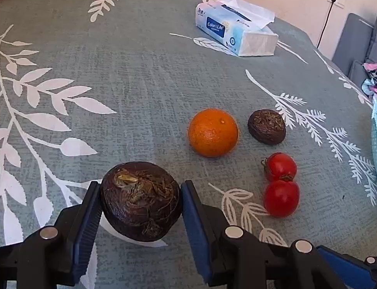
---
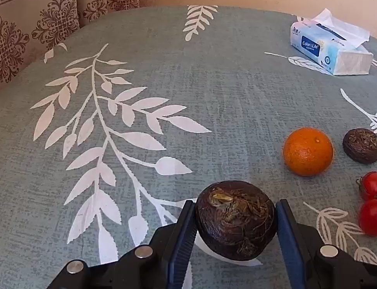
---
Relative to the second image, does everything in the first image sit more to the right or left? left
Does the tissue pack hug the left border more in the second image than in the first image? no
